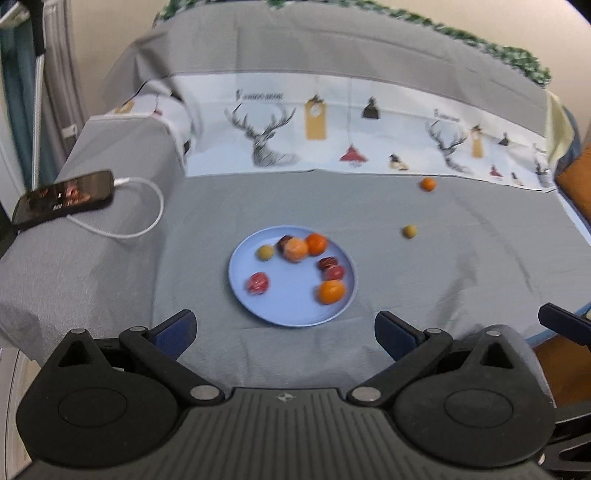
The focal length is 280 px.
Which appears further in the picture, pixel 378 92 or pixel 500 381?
pixel 378 92

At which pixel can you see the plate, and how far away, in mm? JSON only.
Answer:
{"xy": [236, 273], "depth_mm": 419}

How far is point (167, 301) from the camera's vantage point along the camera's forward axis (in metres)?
0.39

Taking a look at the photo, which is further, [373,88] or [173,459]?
[373,88]

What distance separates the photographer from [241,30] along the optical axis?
0.55m

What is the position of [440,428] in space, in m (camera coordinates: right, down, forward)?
(0.031, 0.037, 0.041)

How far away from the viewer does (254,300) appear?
0.40 m

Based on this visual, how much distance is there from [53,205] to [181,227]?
26.5cm

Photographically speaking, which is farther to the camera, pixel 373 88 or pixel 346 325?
pixel 373 88

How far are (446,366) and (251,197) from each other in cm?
54.1

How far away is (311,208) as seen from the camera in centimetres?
56.8

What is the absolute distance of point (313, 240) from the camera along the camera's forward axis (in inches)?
18.33

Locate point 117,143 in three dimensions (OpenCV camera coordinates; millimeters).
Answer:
(-298, -181, 390)

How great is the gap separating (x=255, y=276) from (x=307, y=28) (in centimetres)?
65.9

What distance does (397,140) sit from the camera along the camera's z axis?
2.463 feet

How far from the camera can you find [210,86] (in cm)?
60.3

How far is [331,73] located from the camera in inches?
25.28

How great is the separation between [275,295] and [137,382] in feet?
1.16
